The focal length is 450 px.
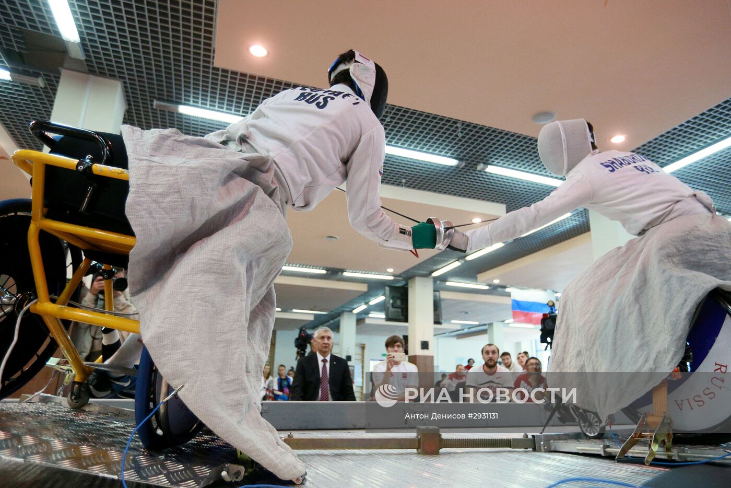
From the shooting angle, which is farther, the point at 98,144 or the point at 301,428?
the point at 301,428

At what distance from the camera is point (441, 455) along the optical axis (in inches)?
60.6

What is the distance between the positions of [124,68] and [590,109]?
4.59 metres

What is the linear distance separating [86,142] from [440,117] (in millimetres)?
4100

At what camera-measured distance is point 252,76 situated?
14.0 ft

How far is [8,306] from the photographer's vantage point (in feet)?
4.67

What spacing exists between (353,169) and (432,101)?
322 cm

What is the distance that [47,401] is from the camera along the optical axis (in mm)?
2104

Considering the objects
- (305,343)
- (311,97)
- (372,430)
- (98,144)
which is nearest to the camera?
(98,144)

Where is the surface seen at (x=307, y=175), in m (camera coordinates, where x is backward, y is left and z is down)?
(-1.29, 0.17, -0.20)

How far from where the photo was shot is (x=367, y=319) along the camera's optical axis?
17891 millimetres

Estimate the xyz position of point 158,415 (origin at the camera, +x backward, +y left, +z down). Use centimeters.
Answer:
(-113, 52, 43)

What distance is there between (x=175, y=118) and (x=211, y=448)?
4.65 m

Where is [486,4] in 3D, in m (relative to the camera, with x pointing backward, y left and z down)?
(-3.21, -0.86, -1.71)

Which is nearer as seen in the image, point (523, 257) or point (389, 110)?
point (389, 110)

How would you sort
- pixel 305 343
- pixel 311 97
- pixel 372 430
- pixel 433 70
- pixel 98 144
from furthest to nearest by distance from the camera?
pixel 305 343
pixel 433 70
pixel 372 430
pixel 311 97
pixel 98 144

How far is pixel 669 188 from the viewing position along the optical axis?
180 cm

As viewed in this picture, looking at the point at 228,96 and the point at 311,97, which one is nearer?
the point at 311,97

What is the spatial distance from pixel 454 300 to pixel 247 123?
12931 millimetres

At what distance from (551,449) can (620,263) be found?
79 cm

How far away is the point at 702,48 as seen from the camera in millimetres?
3615

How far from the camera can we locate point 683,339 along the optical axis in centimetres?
144

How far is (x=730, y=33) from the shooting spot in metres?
3.45
